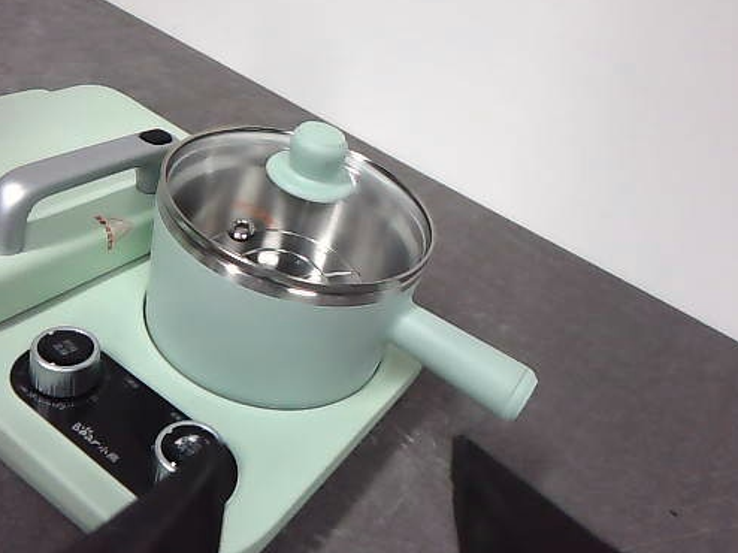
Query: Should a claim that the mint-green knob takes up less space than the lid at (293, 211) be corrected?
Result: no
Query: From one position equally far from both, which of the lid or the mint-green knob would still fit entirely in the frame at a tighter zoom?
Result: the mint-green knob
